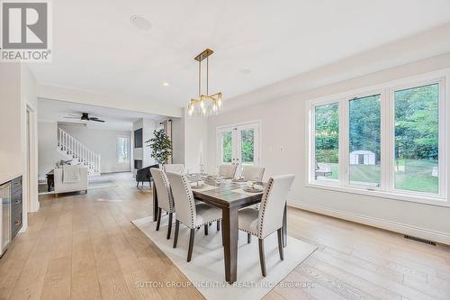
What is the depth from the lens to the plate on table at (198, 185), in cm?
257.6
